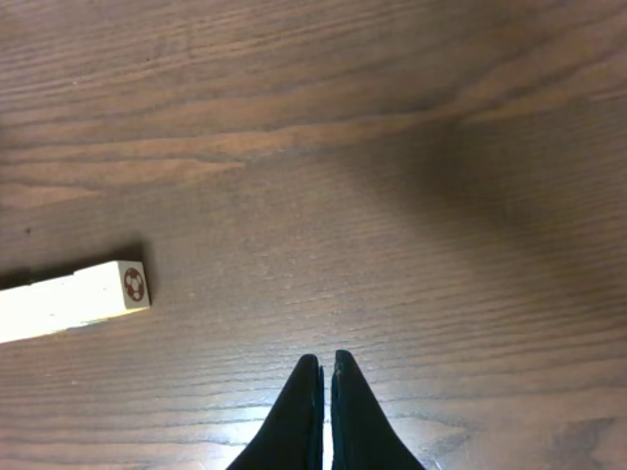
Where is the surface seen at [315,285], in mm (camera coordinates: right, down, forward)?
(1, 31, 262)

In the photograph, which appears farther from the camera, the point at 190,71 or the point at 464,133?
the point at 190,71

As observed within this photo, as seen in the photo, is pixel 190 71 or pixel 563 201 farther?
pixel 190 71

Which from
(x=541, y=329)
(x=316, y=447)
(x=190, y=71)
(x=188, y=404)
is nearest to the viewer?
(x=316, y=447)

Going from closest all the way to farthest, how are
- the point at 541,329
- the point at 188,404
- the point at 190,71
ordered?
the point at 541,329, the point at 188,404, the point at 190,71

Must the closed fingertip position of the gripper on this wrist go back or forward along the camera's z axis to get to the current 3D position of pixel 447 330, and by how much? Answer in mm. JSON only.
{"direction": "forward", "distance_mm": 153}

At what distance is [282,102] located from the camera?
0.280 m

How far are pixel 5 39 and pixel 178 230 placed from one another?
20.8 centimetres

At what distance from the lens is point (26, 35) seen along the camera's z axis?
1.042 feet

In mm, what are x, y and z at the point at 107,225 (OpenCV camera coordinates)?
(-140, -7, 289)

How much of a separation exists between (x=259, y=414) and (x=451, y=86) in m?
0.235

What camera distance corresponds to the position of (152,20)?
303mm

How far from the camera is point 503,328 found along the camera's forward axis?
243 millimetres

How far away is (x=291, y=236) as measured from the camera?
0.268m

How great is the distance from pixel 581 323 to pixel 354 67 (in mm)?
206

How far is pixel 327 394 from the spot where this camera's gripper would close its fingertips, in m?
0.169

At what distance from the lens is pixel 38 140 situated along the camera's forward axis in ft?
1.001

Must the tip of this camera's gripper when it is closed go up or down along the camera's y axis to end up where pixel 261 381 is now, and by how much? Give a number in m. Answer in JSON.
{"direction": "down", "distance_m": 0.056}

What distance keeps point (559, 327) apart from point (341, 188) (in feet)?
0.492

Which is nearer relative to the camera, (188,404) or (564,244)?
(564,244)

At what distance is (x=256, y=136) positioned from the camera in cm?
28.0

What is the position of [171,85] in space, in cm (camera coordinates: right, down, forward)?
(-9.8, -10.4, 29.4)

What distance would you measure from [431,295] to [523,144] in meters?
0.107

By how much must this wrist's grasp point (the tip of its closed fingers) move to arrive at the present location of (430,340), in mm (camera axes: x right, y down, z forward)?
(68, 27, 153)

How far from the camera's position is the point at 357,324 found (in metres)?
0.256

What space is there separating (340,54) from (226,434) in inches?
9.93

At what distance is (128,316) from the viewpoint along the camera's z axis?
10.97 inches
